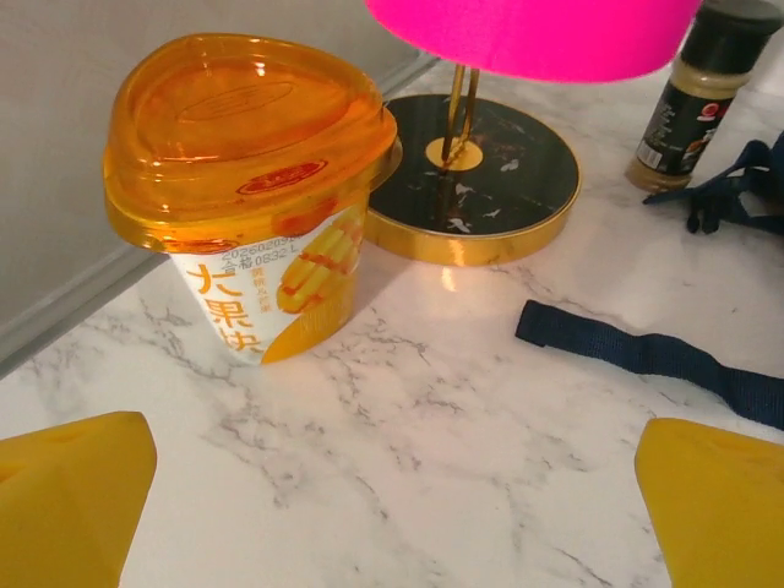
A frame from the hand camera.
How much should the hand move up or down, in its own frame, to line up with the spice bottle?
You need 3.9 centimeters up.

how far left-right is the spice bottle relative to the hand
Close to 16.3 centimeters to the right.

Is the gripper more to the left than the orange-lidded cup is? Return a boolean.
False

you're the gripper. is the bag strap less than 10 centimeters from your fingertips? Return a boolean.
False

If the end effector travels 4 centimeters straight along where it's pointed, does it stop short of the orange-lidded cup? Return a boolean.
True

